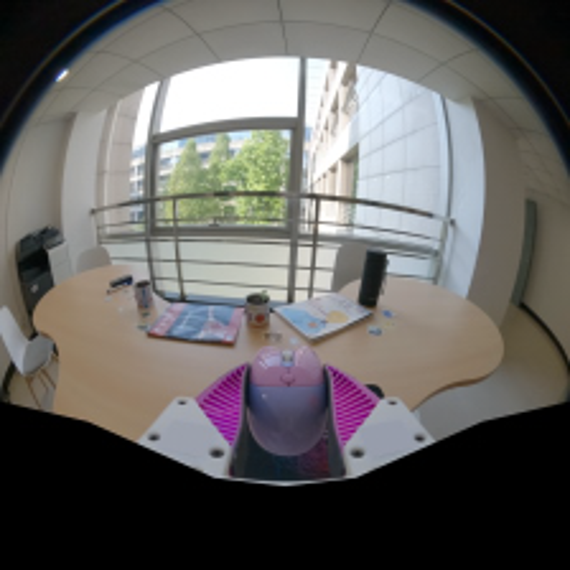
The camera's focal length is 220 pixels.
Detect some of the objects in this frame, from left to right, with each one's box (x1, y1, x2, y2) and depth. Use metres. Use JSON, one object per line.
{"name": "white mug", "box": [135, 280, 153, 310], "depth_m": 0.669}
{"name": "blue and red magazine", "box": [148, 303, 244, 344], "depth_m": 0.634}
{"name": "white mug", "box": [244, 295, 270, 326], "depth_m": 0.620}
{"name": "white illustrated magazine", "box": [275, 293, 372, 341], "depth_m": 0.689}
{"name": "white chair", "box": [331, 242, 369, 293], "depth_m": 1.493}
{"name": "black cylindrical bottle", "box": [359, 249, 387, 308], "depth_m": 0.751}

